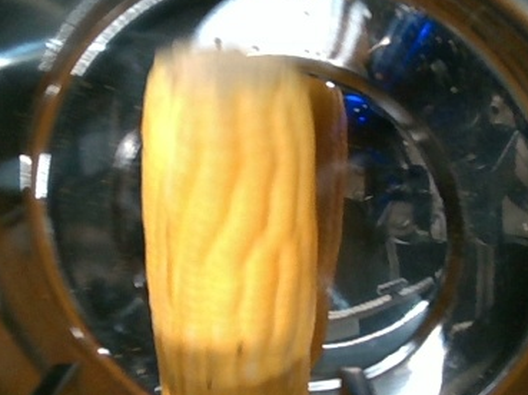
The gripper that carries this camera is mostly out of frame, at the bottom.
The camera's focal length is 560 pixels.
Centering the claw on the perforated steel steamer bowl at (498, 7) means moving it 67 millimetres right and 105 millimetres up.
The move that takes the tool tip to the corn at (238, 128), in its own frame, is 8 millimetres right, 77 millimetres up and 27 millimetres back.
